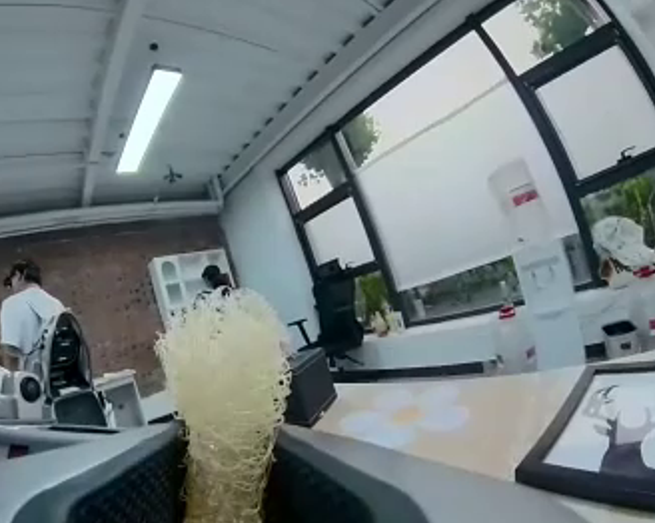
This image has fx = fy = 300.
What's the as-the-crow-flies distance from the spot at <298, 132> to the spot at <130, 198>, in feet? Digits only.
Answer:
7.7
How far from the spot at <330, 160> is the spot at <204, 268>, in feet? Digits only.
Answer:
6.5
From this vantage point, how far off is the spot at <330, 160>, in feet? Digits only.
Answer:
10.9
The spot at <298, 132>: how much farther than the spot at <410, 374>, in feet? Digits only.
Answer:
1.7
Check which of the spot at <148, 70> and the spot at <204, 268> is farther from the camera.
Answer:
spot at <204, 268>
